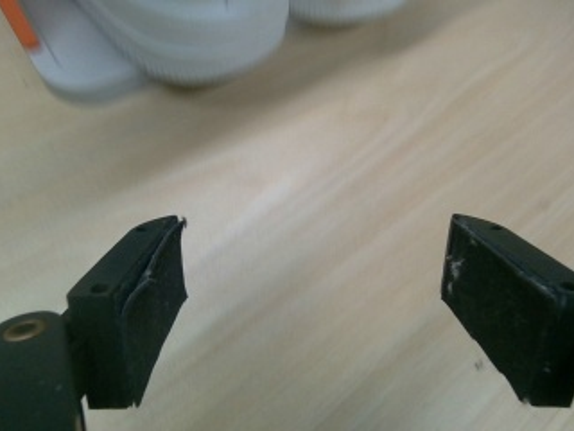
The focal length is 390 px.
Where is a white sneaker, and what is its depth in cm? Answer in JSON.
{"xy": [196, 40], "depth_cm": 15.8}
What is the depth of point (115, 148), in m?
0.18
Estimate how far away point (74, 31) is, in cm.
19.1
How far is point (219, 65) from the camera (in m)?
0.17
